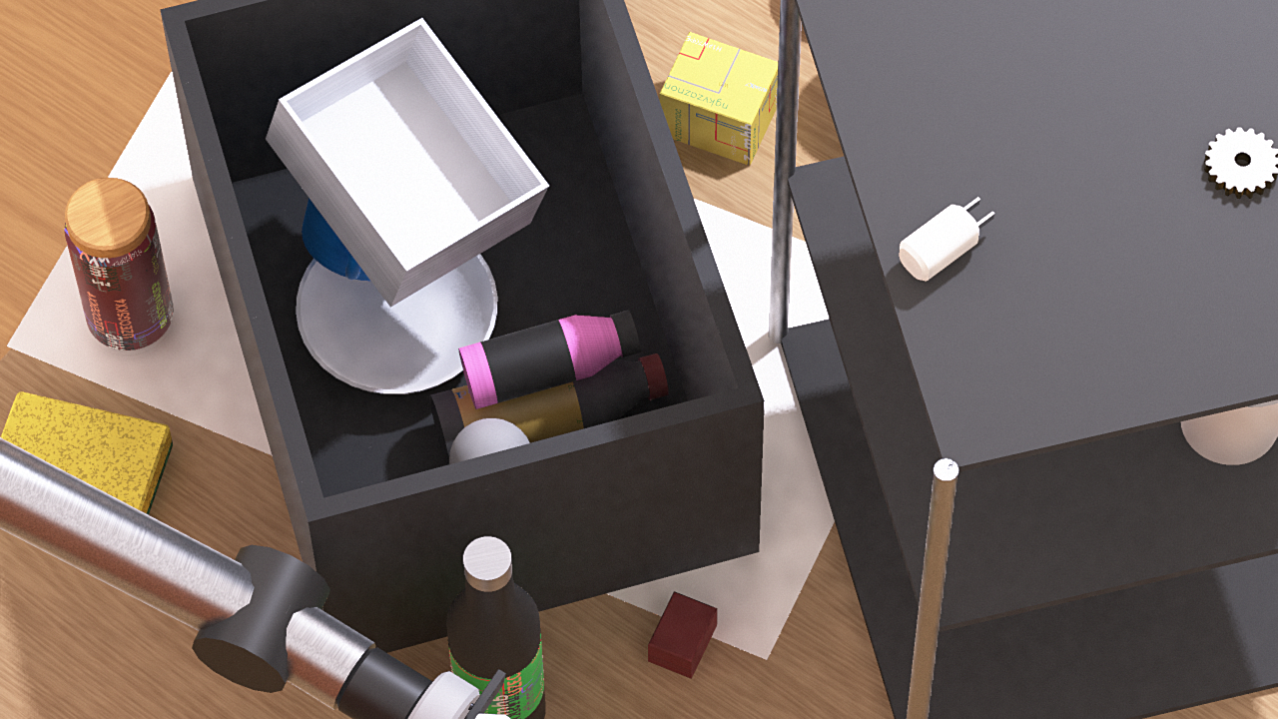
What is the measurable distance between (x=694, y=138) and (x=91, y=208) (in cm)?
44.9

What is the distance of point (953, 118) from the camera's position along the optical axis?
2.609 m

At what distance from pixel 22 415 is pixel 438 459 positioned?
28.7cm

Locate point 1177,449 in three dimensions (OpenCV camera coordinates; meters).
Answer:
(0.340, 0.057, 2.746)

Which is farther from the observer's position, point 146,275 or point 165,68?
point 165,68

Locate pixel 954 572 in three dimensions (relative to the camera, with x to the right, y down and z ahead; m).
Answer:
(0.196, 0.133, 2.706)

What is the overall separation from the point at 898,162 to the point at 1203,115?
7.35 inches

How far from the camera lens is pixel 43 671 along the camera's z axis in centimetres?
292.7

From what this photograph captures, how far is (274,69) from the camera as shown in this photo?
2.994m

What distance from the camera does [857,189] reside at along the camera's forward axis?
258.7cm

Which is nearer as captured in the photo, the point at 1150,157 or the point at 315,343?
the point at 1150,157

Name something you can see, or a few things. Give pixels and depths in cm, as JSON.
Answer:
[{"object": "bottle", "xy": [545, 356], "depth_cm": 292.6}, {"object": "box", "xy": [720, 98], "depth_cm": 307.1}]

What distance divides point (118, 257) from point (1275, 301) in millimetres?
820

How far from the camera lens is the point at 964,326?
8.338 feet

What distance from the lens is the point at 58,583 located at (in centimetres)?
295.8

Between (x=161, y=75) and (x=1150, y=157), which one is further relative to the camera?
(x=161, y=75)

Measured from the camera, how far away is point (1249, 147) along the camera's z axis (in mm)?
2588

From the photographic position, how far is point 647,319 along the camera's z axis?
3.048 metres
